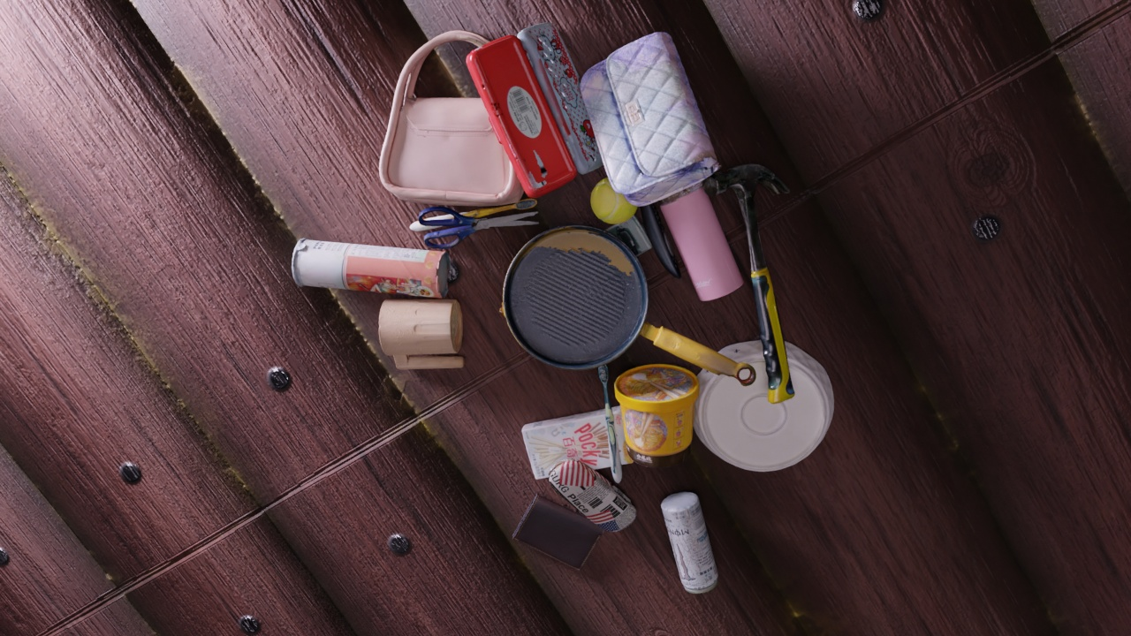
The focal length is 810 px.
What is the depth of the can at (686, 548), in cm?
123.1
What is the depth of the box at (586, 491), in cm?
122.9
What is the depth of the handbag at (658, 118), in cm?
102.8
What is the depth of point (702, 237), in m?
1.056
